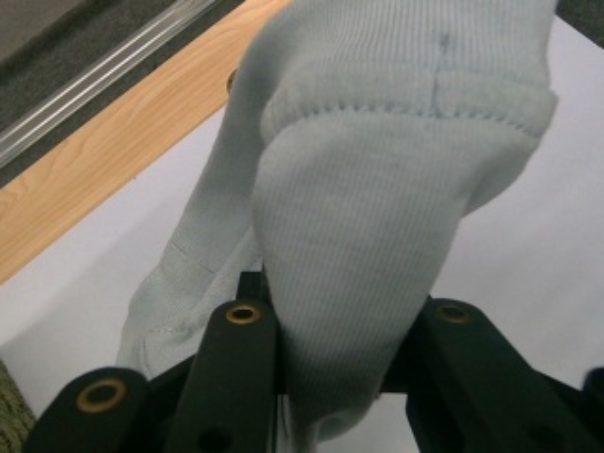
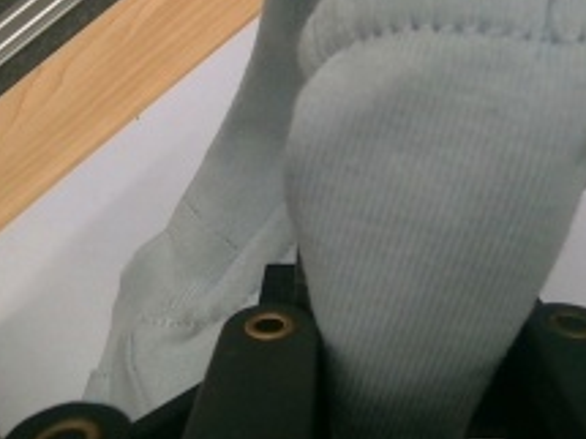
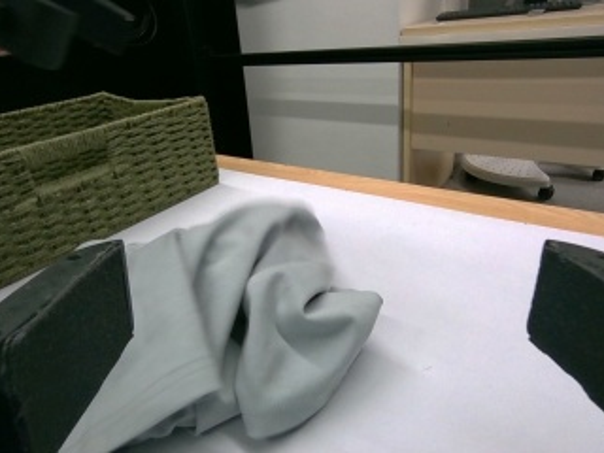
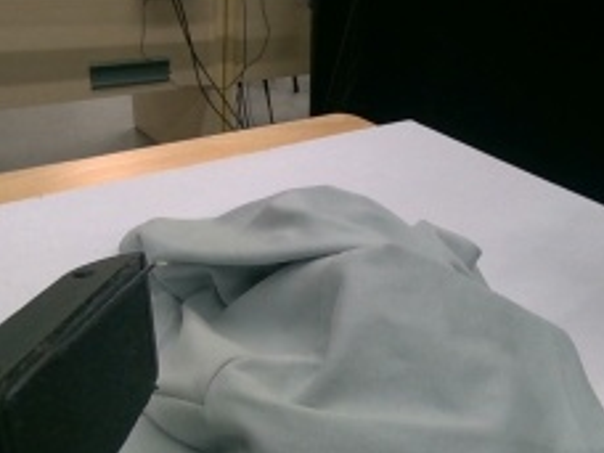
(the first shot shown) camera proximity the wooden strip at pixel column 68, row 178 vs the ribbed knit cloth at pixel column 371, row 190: the ribbed knit cloth
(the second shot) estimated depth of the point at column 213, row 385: 7 cm
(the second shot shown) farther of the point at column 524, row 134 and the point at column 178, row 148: the point at column 178, row 148
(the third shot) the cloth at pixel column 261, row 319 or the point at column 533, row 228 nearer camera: the cloth at pixel column 261, row 319
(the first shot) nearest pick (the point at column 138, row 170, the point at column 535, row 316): the point at column 535, row 316
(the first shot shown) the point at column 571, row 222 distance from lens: 34 cm
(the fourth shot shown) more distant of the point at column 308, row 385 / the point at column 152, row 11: the point at column 152, row 11
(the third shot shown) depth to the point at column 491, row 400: 23 cm
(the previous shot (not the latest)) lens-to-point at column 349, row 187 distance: 56 cm
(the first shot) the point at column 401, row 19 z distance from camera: 7 cm
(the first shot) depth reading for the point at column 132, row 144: 39 cm
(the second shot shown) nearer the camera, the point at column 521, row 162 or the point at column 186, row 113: the point at column 521, row 162
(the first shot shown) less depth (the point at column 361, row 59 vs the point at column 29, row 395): the point at column 361, row 59
